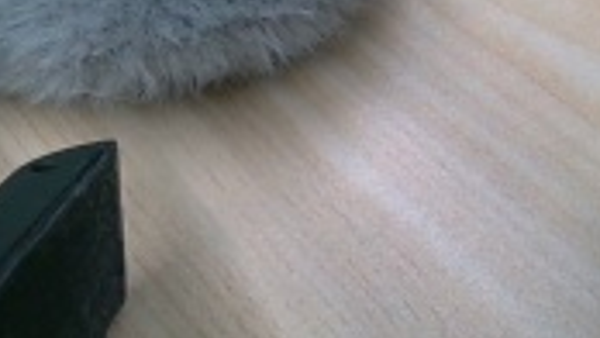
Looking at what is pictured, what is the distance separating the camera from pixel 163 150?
0.379 feet

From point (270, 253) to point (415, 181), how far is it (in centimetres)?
2.4

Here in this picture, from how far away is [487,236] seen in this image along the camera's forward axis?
0.107m

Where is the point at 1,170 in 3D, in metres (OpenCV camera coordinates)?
(-0.045, 0.000, 0.115)

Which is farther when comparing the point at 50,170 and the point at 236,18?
the point at 236,18

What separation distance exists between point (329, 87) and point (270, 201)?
2.2cm

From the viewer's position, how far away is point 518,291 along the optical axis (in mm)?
103

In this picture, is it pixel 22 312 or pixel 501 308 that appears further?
pixel 501 308

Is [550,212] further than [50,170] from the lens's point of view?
Yes

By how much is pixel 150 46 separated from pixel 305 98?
2.7cm

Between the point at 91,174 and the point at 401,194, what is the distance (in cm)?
4.8

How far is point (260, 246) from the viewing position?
0.354 feet

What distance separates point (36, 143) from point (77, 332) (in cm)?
4.7

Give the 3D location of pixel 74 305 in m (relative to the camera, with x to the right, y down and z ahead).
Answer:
(-0.023, 0.014, 0.078)

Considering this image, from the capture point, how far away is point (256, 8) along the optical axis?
0.105 meters

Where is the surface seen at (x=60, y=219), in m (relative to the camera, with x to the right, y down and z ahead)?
(-0.023, 0.005, 0.073)

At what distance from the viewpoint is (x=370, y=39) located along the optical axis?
123 mm

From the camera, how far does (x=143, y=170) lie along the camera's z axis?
0.114 metres

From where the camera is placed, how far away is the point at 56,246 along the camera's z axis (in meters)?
0.073

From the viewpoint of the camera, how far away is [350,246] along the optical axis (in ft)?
0.351
